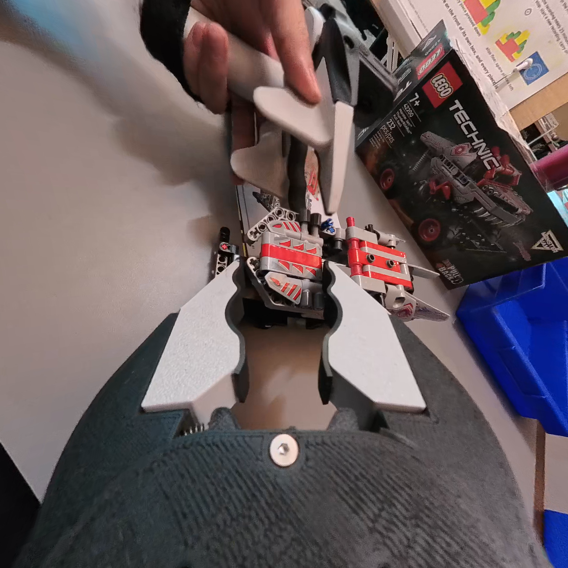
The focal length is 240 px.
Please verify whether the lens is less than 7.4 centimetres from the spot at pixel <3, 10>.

no

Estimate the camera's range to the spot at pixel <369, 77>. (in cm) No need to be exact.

around 20 centimetres

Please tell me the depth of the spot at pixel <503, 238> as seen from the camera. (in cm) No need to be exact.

around 30 centimetres

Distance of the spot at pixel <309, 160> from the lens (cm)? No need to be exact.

around 27 centimetres

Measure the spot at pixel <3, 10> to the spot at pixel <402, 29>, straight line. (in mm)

around 443 millimetres

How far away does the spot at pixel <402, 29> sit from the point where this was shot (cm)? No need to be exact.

around 34 centimetres

